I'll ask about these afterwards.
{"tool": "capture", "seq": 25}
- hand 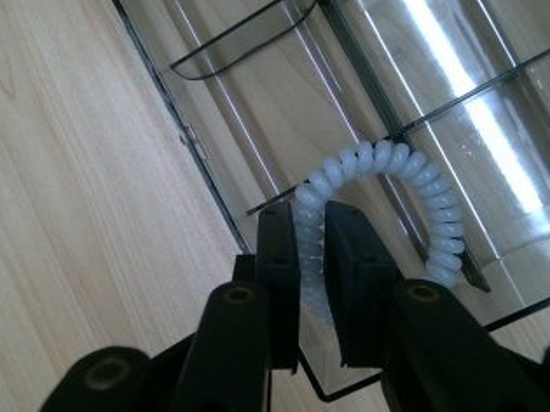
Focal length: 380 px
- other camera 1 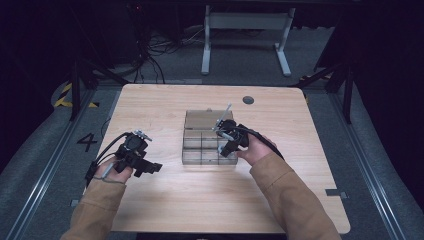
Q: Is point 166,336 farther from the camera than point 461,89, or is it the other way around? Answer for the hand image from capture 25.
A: point 166,336
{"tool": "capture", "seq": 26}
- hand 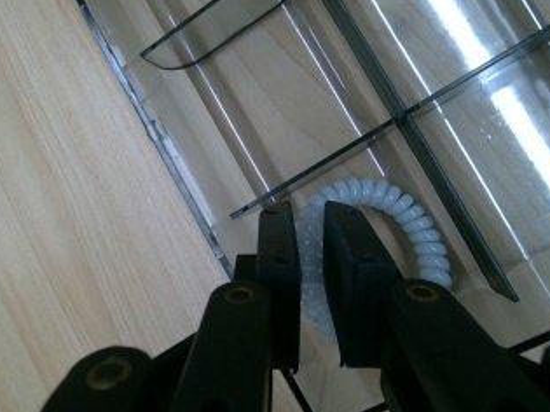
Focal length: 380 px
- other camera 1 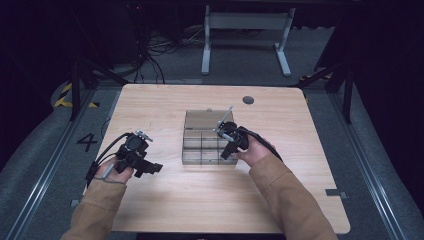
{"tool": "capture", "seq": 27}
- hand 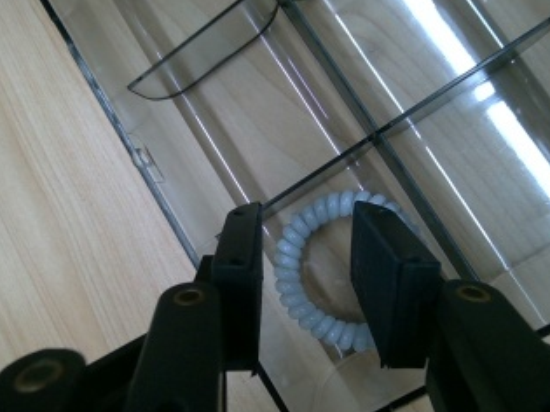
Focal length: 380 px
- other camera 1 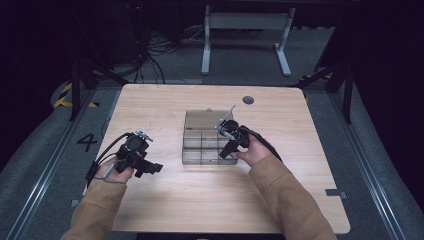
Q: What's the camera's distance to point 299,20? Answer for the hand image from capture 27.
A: 0.139 metres
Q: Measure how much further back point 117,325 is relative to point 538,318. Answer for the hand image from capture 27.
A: 0.031 metres
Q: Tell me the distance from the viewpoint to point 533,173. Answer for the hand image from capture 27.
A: 0.125 metres
